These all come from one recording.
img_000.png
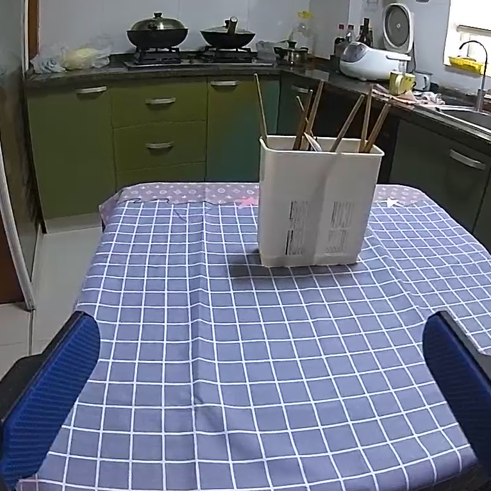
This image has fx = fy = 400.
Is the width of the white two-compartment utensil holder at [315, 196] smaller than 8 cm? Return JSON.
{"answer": false}
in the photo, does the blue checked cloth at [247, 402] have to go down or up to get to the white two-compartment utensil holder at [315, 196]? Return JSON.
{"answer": "up"}
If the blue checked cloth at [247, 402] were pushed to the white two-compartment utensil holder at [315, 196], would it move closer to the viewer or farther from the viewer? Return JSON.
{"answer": "farther"}
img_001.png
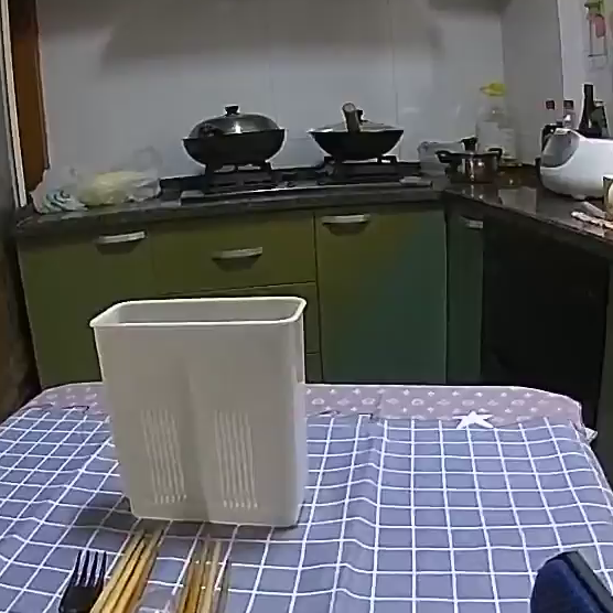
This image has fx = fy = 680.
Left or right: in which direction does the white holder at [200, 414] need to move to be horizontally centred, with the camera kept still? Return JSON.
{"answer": "right"}
